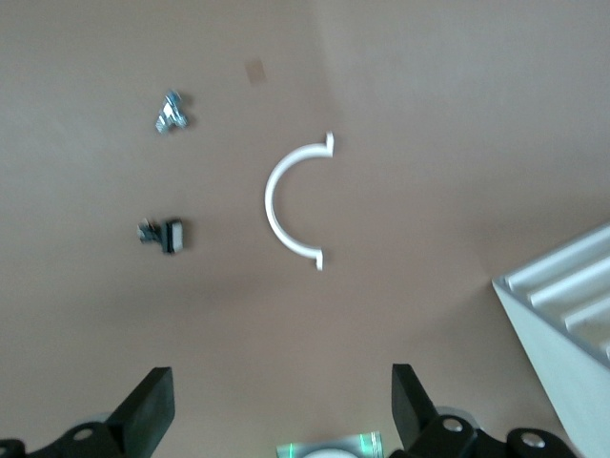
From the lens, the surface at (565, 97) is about 0.527 m away.
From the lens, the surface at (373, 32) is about 0.505 m away.
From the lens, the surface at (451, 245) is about 0.582 m away.
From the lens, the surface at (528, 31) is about 0.505 m away.
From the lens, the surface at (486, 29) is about 0.504 m away.
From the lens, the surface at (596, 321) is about 0.433 m away.
